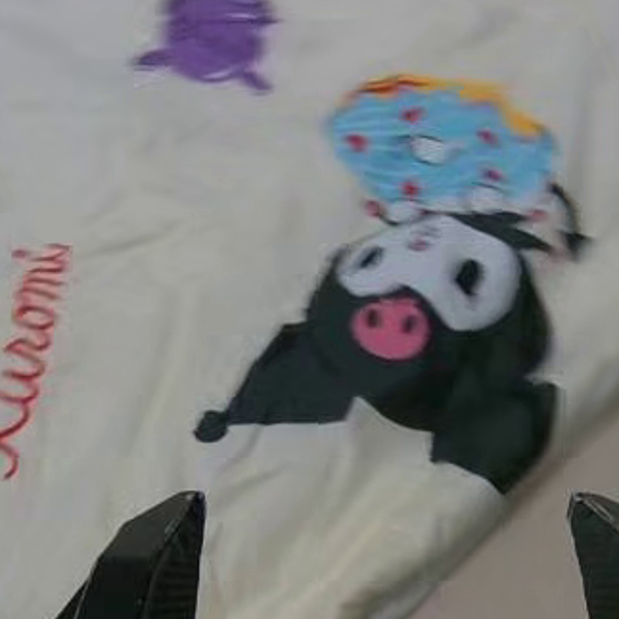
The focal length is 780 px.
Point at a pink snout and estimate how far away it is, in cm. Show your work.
Pixel: (388, 326)
Endpoints: (351, 328), (430, 328)
Span in the image = 430 − 351 = 79 px
True span ≈ 4.2 cm
Distance = focal length × true span / span in the image = 780 × 4.2 / 79 = 41.5 cm
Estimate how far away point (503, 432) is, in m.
0.40
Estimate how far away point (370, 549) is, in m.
0.37
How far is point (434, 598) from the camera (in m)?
0.39
